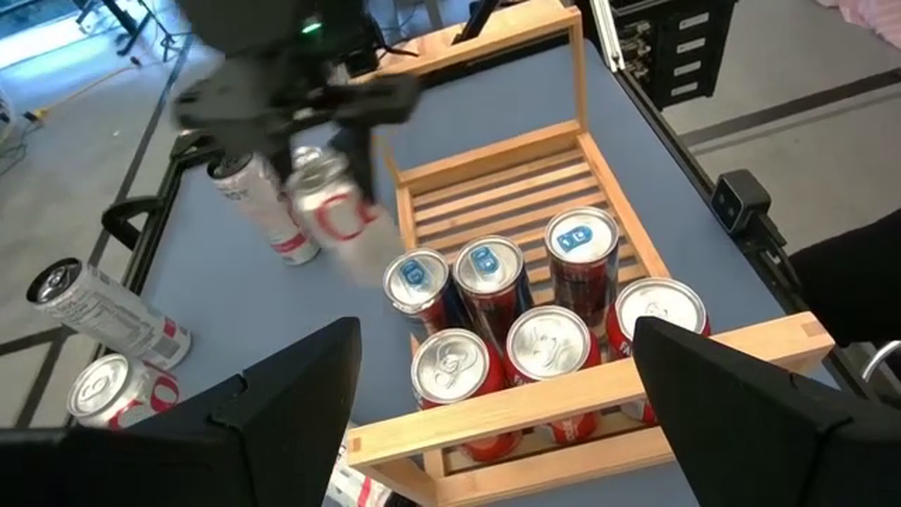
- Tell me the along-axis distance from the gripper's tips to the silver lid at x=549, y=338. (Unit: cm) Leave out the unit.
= 16.6
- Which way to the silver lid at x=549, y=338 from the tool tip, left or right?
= right
